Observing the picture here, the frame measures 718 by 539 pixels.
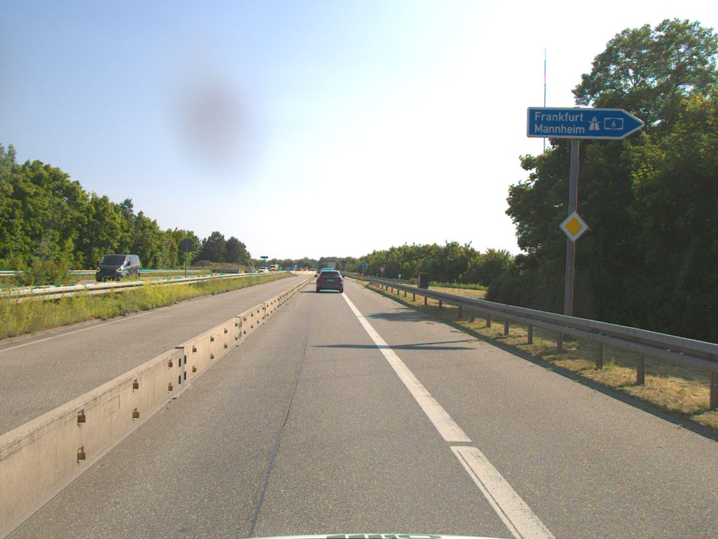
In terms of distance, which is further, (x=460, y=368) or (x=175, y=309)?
(x=175, y=309)

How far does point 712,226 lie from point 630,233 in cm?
383

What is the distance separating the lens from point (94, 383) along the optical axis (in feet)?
32.5

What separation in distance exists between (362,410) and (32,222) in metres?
57.1

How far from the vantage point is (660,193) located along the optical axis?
23502mm

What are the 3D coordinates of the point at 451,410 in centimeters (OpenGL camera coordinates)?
(105, -152, -823)

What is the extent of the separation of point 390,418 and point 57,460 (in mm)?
3856

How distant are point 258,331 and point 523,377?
29.1 ft

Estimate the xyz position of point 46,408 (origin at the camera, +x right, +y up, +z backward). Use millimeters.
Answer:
(-3494, -1481, -8040)

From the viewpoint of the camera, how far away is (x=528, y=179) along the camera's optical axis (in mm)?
34780

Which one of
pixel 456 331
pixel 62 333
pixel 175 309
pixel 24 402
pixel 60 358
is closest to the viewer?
pixel 24 402

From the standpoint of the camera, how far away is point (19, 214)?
178ft

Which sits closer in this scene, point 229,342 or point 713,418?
point 713,418

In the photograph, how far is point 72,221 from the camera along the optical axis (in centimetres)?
7079

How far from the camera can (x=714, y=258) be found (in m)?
24.4

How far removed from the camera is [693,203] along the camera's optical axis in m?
23.1

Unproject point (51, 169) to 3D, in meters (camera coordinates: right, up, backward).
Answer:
(-29.09, 9.04, -67.92)

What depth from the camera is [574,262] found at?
28.0m

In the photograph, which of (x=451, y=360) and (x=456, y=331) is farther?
(x=456, y=331)

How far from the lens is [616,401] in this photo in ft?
29.5

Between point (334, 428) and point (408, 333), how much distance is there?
36.9ft

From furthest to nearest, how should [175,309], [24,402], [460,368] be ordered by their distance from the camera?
[175,309] → [460,368] → [24,402]

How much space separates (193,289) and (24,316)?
22561mm
